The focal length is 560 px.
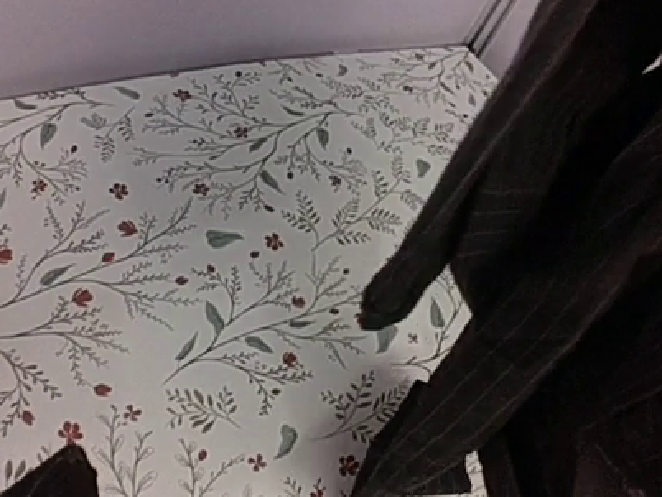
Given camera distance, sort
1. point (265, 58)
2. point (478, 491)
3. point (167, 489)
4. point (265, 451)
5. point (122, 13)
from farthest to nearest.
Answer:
point (265, 58)
point (122, 13)
point (478, 491)
point (265, 451)
point (167, 489)

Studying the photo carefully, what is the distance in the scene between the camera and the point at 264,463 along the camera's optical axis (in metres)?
0.375

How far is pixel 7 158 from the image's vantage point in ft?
1.415

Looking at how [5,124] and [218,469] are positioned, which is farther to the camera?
[5,124]

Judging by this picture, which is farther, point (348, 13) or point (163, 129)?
point (348, 13)

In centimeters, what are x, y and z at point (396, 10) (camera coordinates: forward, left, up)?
(70.9, -8.8, 32.1)

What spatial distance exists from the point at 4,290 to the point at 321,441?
261 mm

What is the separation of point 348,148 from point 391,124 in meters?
0.082

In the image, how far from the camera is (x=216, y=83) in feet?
1.902

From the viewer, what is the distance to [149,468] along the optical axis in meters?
0.344

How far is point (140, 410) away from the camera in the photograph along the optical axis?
364 mm

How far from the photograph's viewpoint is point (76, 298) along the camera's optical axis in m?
0.391

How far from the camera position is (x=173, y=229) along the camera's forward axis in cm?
45.7

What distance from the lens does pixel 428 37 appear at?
2.653ft

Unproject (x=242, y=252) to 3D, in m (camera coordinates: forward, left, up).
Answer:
(0.470, 0.074, -0.004)

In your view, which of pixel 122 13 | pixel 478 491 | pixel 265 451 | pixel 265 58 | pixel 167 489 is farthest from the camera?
pixel 265 58

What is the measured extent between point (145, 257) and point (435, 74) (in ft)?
1.635

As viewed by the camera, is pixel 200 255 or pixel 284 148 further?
pixel 284 148

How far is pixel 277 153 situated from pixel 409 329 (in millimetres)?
216

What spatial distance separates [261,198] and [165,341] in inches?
6.69

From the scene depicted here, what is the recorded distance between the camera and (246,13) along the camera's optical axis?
574 mm

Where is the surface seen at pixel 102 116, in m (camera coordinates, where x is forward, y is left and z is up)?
(0.497, 0.219, 0.124)

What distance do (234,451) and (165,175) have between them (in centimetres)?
25.0
